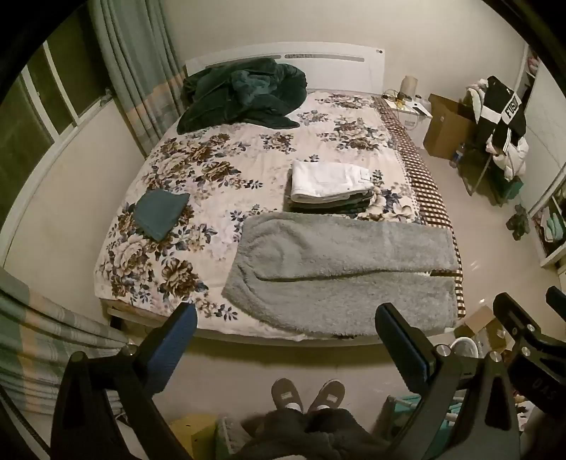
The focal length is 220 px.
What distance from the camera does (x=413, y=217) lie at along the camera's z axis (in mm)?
766

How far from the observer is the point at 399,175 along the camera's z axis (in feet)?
2.930

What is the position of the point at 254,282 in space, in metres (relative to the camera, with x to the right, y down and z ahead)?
(-0.110, 0.139, 0.710)

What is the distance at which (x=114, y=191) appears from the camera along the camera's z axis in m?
1.065

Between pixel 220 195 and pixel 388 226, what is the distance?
2.314ft

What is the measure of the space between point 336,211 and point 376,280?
0.996ft

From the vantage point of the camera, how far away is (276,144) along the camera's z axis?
1059 mm

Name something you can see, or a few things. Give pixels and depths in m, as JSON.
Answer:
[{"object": "bed", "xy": [226, 166], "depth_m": 0.989}]

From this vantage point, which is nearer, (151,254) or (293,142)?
(151,254)

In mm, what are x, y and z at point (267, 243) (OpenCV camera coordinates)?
(-70, 9, 763)

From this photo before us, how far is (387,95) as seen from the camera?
1.473 m

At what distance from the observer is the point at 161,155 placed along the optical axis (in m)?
1.106

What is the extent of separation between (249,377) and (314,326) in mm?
560

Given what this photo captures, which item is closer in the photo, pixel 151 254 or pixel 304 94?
pixel 151 254

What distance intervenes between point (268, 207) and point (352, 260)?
15.33 inches

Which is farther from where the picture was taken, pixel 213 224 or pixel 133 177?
pixel 133 177

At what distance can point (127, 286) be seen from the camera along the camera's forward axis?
72.5 centimetres

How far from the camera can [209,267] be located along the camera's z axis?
2.458ft
